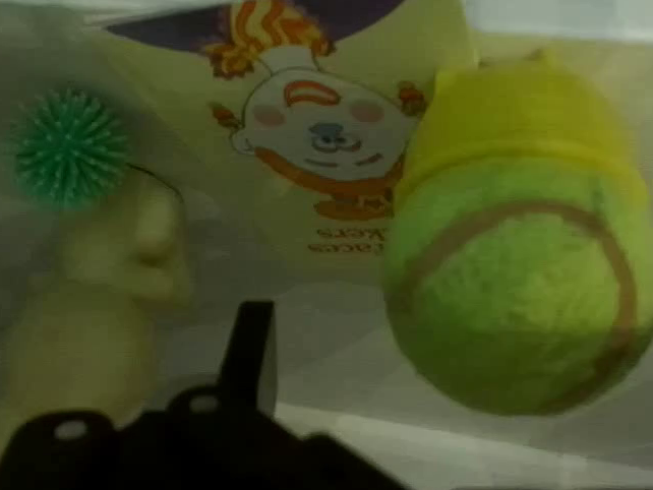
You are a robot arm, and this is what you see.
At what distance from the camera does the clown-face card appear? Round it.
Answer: Around 22 cm.
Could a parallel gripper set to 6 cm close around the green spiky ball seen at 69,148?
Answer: yes
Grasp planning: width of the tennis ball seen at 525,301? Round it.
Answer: 6 cm wide.
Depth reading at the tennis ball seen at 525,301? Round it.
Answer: I'd estimate 15 cm.
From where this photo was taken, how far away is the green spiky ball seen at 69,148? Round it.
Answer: Roughly 23 cm.
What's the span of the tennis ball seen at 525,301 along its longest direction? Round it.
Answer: About 8 cm, I think.
